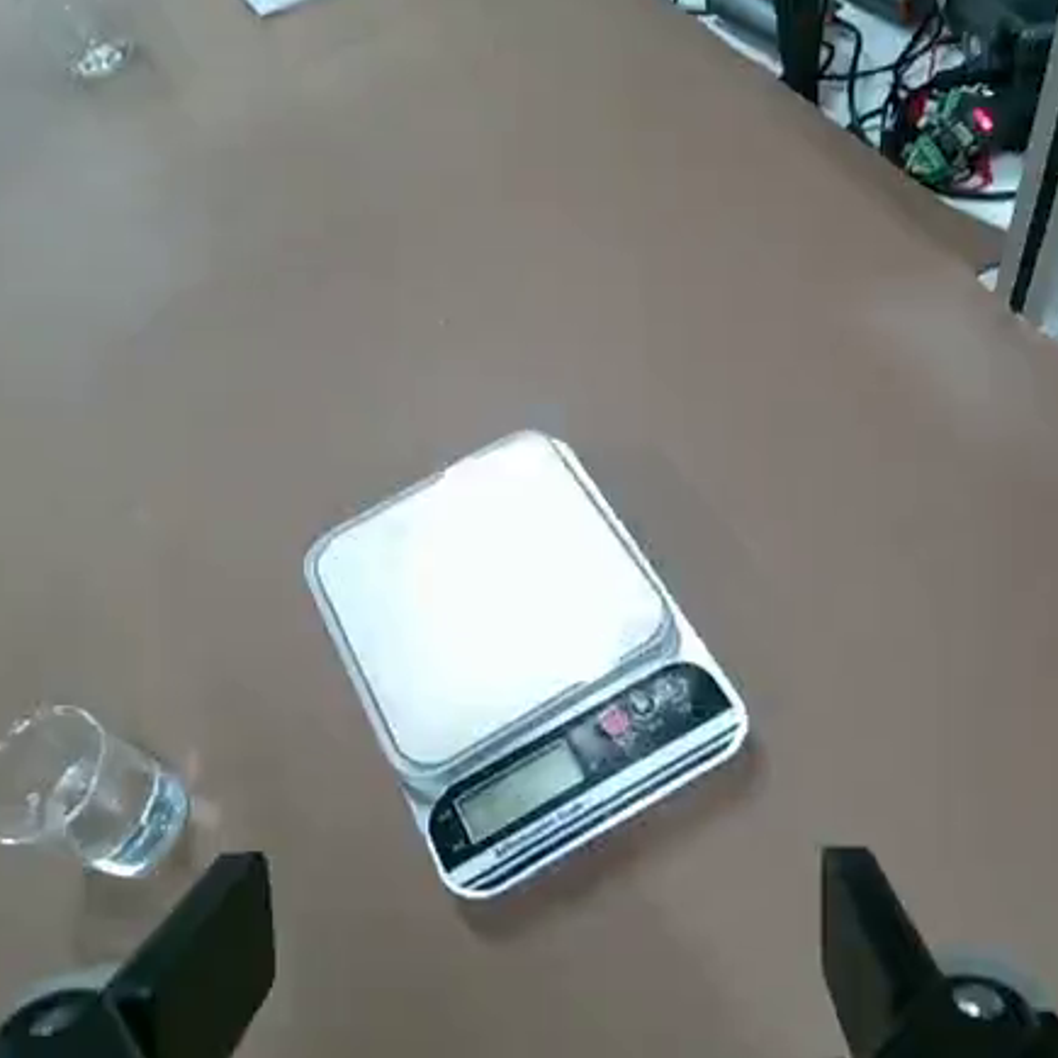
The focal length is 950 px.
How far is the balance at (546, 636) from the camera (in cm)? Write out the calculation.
Actual size ≈ 14.3 cm
Edges: (378, 734), (656, 574)
Apparent size = √((656 − 378)² + (734 − 574)²) = 321 px
Depth = focal length × actual size ÷ apparent size = 950 × 14.3 ÷ 321 = 42.3 cm
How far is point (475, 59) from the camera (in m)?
0.774
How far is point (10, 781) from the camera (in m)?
0.408
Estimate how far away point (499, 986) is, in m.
0.380
